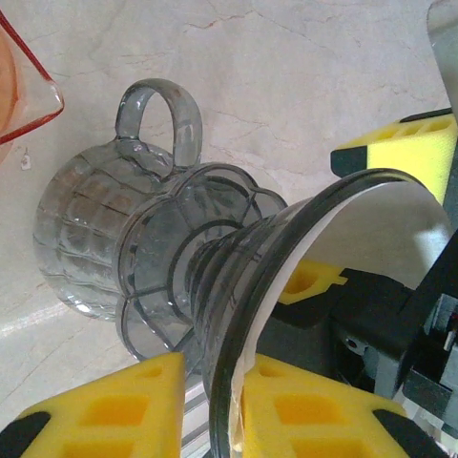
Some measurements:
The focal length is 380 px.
(1) Figure out the distance from the fingertips to the white paper coffee filter located at column 364, row 239. Round it. Write numbers in words.
Solution: seven centimetres
